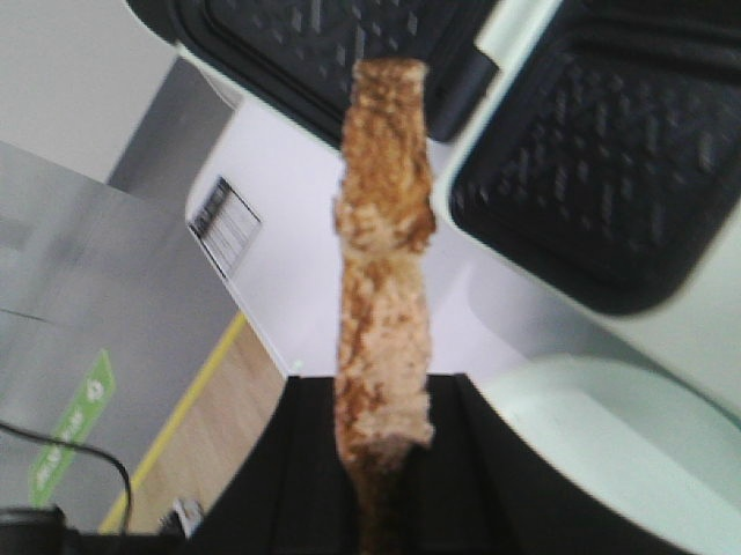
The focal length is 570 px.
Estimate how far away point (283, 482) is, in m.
0.087
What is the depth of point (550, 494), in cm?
8.2
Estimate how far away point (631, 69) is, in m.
0.267
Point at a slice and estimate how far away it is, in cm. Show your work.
Pixel: (382, 256)
Opposite edges: (340, 306), (426, 306)
Span in the image = 426 - 340 = 86 px
Real span ≈ 1.4 cm
Distance from the camera = focal length × real span / span in the image = 570 × 1.4 / 86 = 9.3 cm
